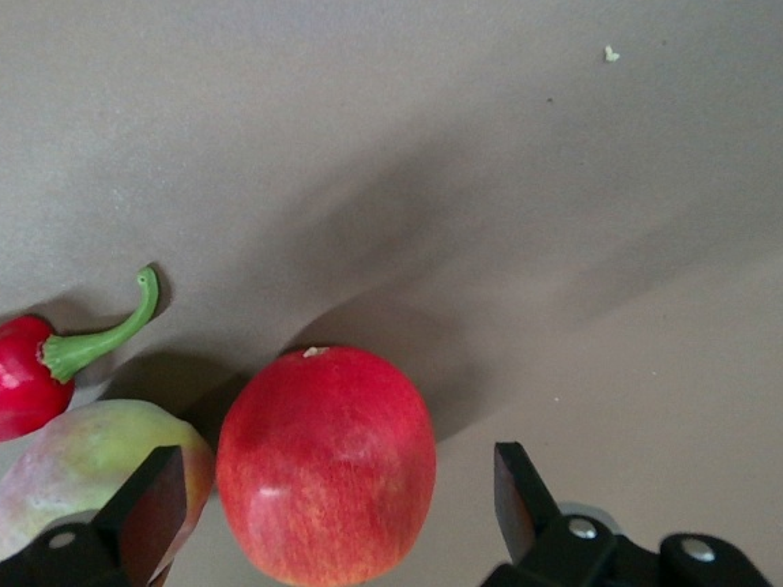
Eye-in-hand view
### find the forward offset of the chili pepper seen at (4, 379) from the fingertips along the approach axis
Approx. 21 millimeters

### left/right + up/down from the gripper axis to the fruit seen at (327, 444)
Left: 3 millimeters, up: 8 millimeters

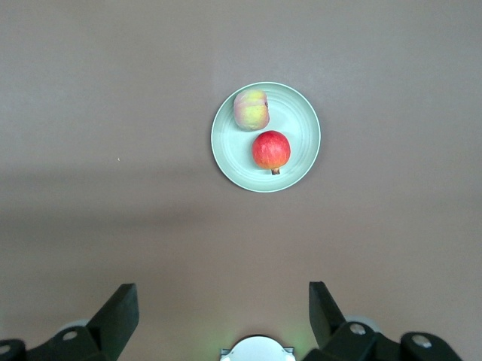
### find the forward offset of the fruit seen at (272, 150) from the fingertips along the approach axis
Approx. 400 millimeters

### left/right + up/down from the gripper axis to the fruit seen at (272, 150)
Right: 70 millimeters, up: 73 millimeters

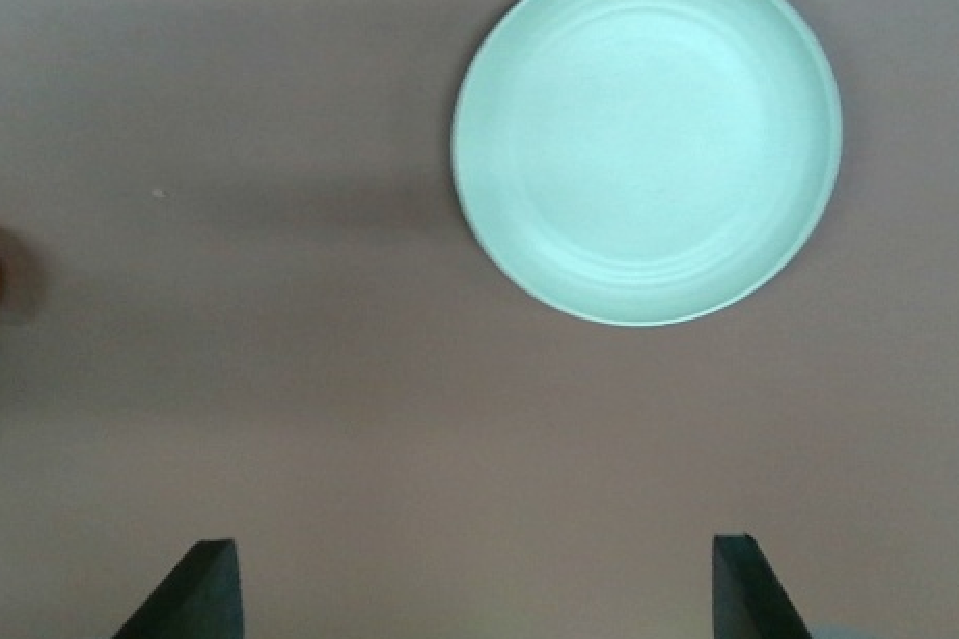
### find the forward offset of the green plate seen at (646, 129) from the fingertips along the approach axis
Approx. 331 millimeters

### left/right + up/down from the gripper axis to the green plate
Right: 84 millimeters, up: 99 millimeters

